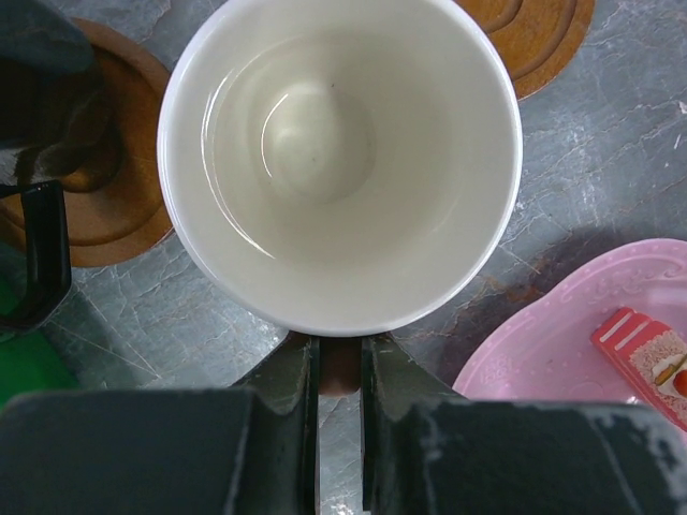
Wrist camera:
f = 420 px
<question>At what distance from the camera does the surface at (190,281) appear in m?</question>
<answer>~0.215 m</answer>
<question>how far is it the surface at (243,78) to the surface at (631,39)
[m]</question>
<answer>~0.212 m</answer>
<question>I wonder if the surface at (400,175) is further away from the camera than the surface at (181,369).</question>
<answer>no</answer>
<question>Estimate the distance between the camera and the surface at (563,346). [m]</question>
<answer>~0.238 m</answer>
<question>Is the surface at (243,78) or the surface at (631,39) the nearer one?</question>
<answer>the surface at (243,78)</answer>
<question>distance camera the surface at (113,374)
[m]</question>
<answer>~0.220 m</answer>
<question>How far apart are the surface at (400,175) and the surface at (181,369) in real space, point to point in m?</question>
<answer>~0.161 m</answer>
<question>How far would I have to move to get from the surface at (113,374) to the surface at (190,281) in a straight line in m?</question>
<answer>~0.066 m</answer>
